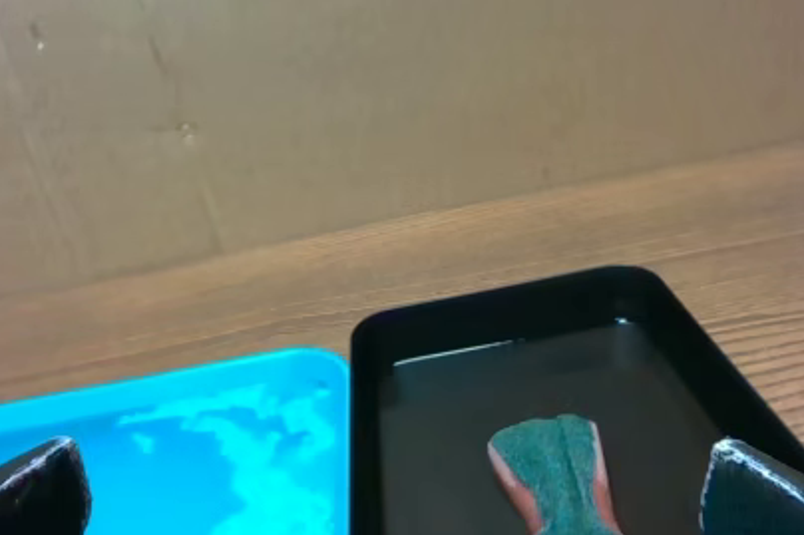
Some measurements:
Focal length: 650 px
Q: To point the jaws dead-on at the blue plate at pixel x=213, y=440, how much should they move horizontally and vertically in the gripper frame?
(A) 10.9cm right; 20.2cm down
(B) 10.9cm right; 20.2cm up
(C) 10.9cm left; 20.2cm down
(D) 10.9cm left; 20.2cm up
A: (C)
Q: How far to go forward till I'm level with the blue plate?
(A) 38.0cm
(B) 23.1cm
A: (B)
